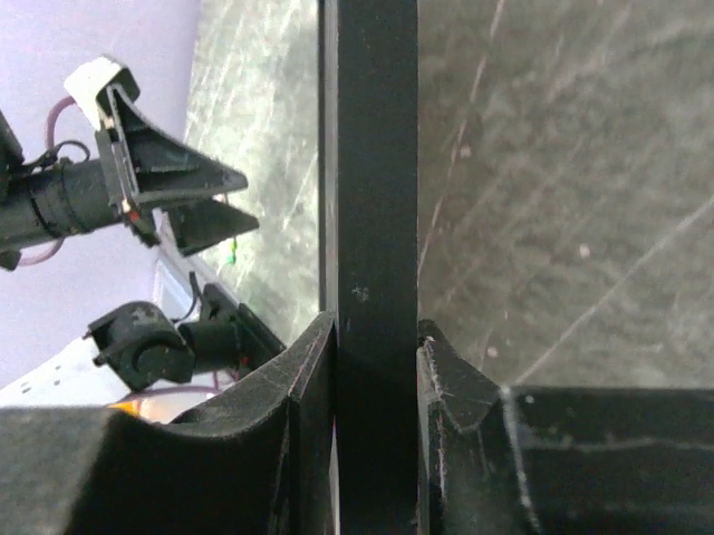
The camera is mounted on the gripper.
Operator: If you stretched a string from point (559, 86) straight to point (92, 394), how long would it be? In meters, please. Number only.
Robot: 0.490
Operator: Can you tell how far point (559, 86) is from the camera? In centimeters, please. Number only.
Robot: 28.3
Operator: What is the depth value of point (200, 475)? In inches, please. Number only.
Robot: 2.0
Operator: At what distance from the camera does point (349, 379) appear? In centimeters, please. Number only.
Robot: 11.8
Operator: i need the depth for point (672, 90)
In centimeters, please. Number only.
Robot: 23.6
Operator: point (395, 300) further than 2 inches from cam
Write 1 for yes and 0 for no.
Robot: 1
